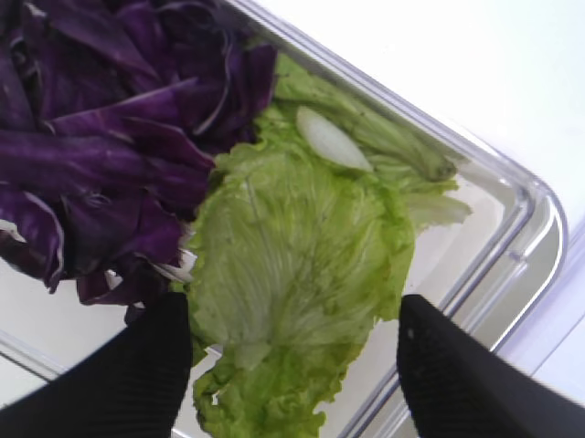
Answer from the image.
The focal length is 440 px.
Query: i need the depth for the lettuce seen at [297, 275]
Give it in inches.
Result: About 6.1 inches
Query: How far apart are point [110, 124] and the lettuce seen at [297, 275] in real space, point to point in inches?
Result: About 3.1 inches
Query: Calculate the distance from point [557, 297] to point [441, 294]. Give it in inches.
Result: About 1.9 inches
Query: Distance of point [441, 294] from the lens in inches?
Result: About 7.5 inches
Query: How far apart are point [317, 234] and the cabbage seen at [101, 137] in real space, point to point in inches?
Result: About 3.1 inches
Query: What's the camera depth reading for the cabbage seen at [101, 137] in inches?
Result: About 5.8 inches
Query: Could you work out the distance between point [39, 182] and point [175, 203] in inches?
Result: About 1.8 inches
Query: Let me know the depth of point [175, 203]. Give it in inches.
Result: About 6.2 inches
